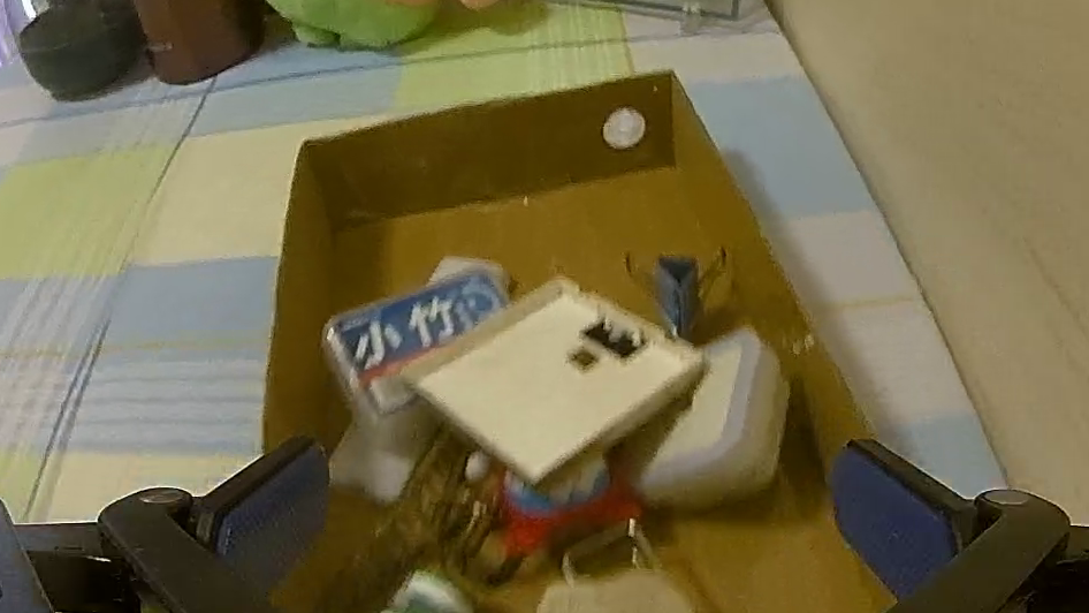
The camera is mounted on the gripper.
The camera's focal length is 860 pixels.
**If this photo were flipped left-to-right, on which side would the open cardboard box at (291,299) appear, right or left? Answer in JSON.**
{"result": "right"}

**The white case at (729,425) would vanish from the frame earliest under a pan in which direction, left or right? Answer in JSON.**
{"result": "left"}

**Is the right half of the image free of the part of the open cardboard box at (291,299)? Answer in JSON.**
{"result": "yes"}

